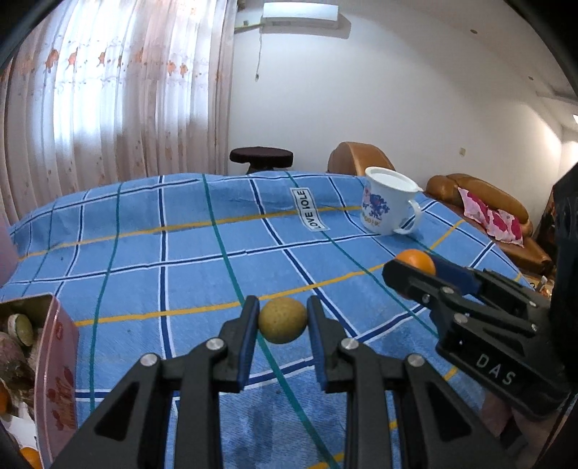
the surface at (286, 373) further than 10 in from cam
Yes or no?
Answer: No.
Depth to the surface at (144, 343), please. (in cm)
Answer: 14.6 cm, roughly.
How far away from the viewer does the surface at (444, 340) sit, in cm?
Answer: Close to 6.6 cm.
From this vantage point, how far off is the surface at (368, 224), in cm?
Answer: Approximately 36.5 cm.
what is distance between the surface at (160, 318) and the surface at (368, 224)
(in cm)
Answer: Around 34.1 cm.
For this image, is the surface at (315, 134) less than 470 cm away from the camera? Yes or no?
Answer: Yes.
